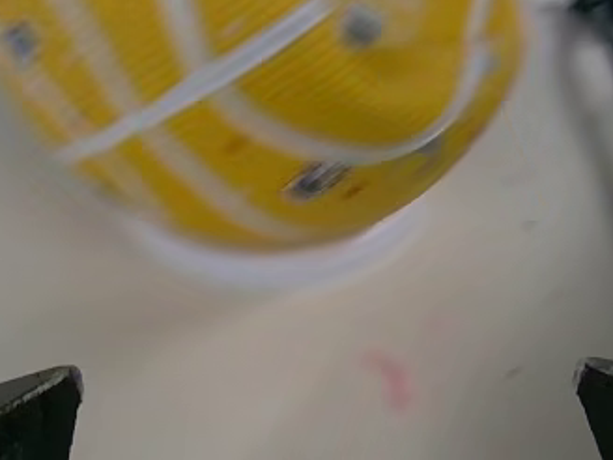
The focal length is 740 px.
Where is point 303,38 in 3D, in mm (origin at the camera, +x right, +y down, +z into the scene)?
(-1, -40, 160)

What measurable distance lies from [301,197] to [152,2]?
6.1 cm

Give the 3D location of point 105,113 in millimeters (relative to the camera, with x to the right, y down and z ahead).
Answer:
(-49, -28, 181)

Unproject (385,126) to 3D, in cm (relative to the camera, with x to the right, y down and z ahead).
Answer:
(1.9, -2.4, 18.1)

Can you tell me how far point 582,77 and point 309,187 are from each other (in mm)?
172

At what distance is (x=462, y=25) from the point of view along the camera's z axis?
7.92 inches

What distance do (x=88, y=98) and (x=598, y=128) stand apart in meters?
0.195

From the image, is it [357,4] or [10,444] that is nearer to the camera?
[10,444]

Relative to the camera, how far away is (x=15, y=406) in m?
0.075

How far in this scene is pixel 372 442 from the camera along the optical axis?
0.186 metres

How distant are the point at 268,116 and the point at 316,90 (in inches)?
0.49

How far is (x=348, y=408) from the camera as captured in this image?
0.641ft

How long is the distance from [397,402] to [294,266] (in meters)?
0.061

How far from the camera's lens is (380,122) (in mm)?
179

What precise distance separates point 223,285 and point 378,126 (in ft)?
0.257

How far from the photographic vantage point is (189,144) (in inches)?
7.03

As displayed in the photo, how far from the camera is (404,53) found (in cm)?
18.2

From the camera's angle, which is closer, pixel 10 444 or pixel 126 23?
pixel 10 444

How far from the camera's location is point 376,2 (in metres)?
0.178

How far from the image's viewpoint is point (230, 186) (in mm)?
188
